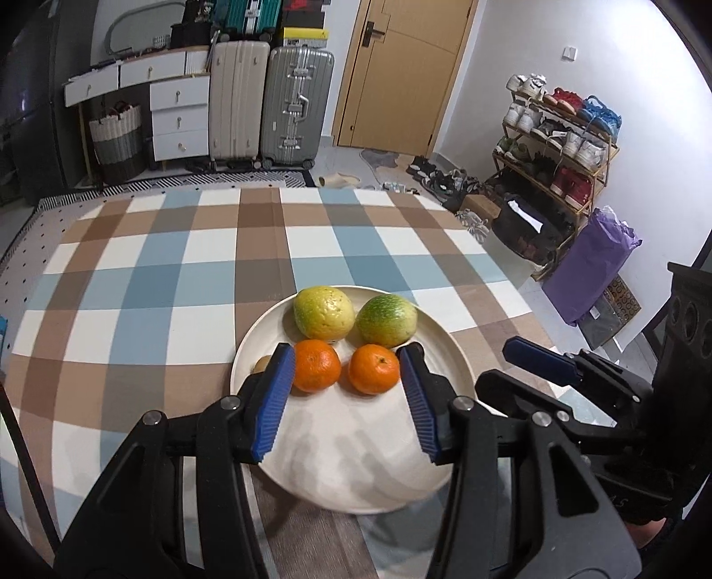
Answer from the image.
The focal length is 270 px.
[INFO] the shoe rack near 561,147 distance from viewpoint: 919 millimeters
[INFO] the checked tablecloth near 178,276 depth from viewpoint: 261 millimeters
[INFO] the cream plate near 356,472-to-spot at pixel 574,302 depth gap: 853 millimeters
[INFO] range to the door near 401,71: 1681 millimeters
[INFO] the spot at pixel 235,181 depth: 1353 millimeters
